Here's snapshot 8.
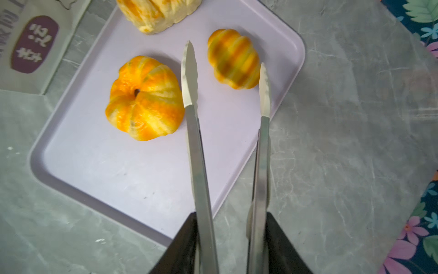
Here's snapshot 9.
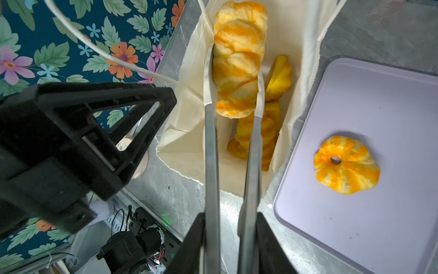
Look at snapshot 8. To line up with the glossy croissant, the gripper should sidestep left.
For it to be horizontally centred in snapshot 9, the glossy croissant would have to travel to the left.
